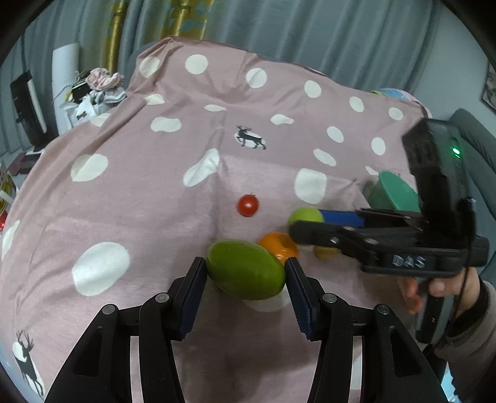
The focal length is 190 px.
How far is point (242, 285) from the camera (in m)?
0.098
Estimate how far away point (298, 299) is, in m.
0.085
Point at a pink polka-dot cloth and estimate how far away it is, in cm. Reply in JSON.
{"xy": [116, 210], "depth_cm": 19.5}
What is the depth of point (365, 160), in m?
0.538
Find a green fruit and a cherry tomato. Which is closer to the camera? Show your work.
Green fruit: at (245, 270), depth ~ 9.8 cm
Cherry tomato: at (248, 203), depth ~ 23.8 cm
Depths: 9.8 < 23.8
Answer: green fruit
